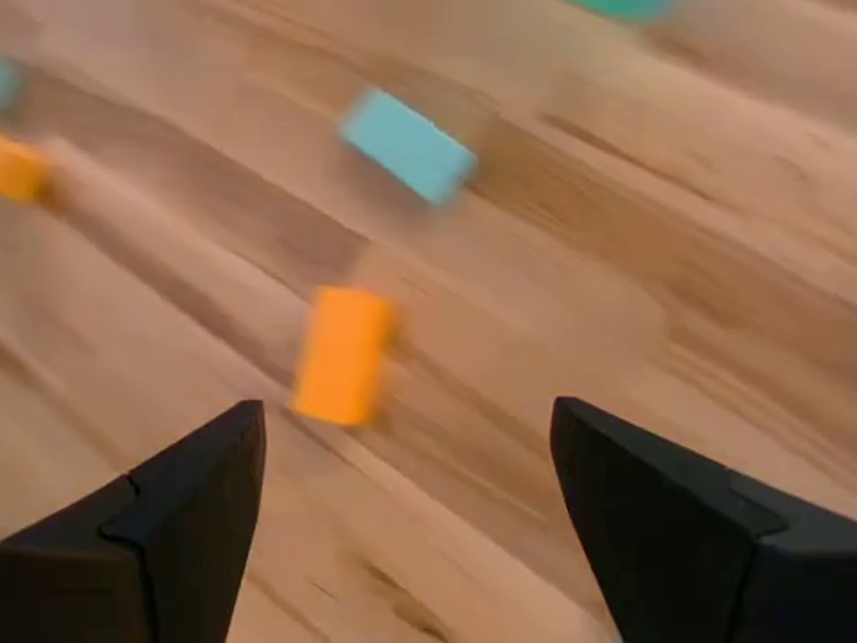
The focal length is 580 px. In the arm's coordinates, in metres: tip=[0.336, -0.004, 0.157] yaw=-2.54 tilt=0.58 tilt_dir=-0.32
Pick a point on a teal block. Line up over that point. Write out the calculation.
Teal block: at (386, 131)
Spot straight below the gripper: (520, 396)
Error right in the picture ≈ -0.057 m
Error up in the picture ≈ 0.128 m
Picture right, in the arm's axes = (cos(yaw), sin(yaw)) = (cos(-2.54), sin(-2.54)) = (-0.824, -0.566)
Picture up, in the arm's axes = (-sin(yaw), cos(yaw)) = (0.566, -0.824)
Move = error right * picture right + error up * picture up = -0.057 * (-0.824, -0.566) + 0.128 * (0.566, -0.824) = (0.119, -0.073) m
Goal = tip + move = (0.336, -0.004) + (0.119, -0.073) = (0.455, -0.077) m
Distance to move = sqrt(0.119^2 + (-0.073)^2) = 0.140 m
Already lined up (within 0.02 m)? 0.140 >= 0.02, so no
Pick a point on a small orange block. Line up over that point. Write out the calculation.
Small orange block: at (350, 322)
Spot straight below the gripper: (520, 396)
Error right in the picture ≈ -0.070 m
Error up in the picture ≈ 0.034 m
Picture right, in the arm's axes = (cos(yaw), sin(yaw)) = (cos(-2.54), sin(-2.54)) = (-0.824, -0.566)
Picture up, in the arm's axes = (-sin(yaw), cos(yaw)) = (0.566, -0.824)
Move = error right * picture right + error up * picture up = -0.070 * (-0.824, -0.566) + 0.034 * (0.566, -0.824) = (0.077, 0.012) m
Goal = tip + move = (0.336, -0.004) + (0.077, 0.012) = (0.413, 0.008) m
Distance to move = sqrt(0.077^2 + 0.012^2) = 0.078 m
Already lined up (within 0.02 m)? 0.078 >= 0.02, so no
